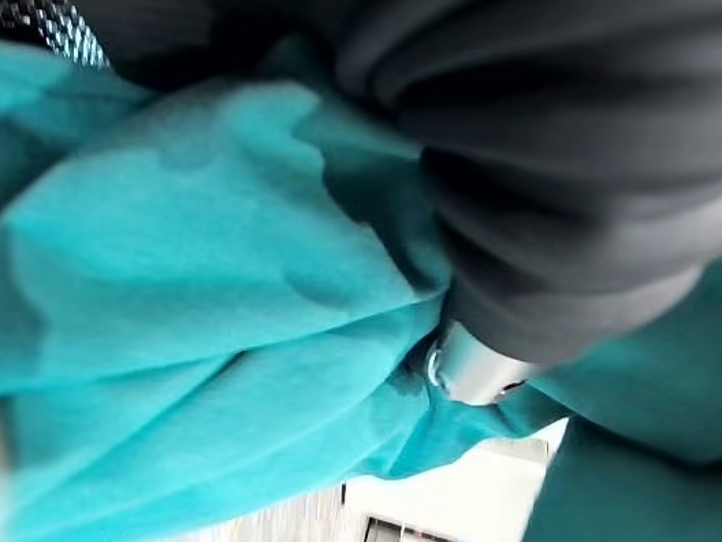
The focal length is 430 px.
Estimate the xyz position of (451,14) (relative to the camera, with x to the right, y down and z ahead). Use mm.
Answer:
(12, -34, 62)

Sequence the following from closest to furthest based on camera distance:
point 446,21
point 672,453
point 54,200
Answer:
1. point 446,21
2. point 54,200
3. point 672,453

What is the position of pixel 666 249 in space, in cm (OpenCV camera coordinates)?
(4.3, -0.3, 6.2)

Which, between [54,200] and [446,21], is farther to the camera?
[54,200]

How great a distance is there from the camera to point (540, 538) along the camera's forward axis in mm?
127

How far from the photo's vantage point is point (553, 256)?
71 mm

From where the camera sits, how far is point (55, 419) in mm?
84

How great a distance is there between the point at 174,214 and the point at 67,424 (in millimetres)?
48

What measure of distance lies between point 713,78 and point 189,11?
7.5 centimetres

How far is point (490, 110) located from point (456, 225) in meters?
0.021

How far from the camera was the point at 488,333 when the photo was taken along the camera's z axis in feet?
0.318

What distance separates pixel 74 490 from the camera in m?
0.083

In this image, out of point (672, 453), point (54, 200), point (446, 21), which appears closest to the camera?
point (446, 21)

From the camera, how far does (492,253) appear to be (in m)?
0.080

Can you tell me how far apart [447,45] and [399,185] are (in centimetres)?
3.0

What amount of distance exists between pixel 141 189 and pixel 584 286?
8.7cm

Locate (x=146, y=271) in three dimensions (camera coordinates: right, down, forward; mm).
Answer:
(-45, 0, 89)

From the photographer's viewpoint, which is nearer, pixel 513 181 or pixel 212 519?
pixel 513 181

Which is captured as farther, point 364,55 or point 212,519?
point 212,519

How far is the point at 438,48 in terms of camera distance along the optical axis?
7.5cm

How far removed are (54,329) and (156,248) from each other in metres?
0.025

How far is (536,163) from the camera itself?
6.6 centimetres

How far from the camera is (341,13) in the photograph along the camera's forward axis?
0.224 ft
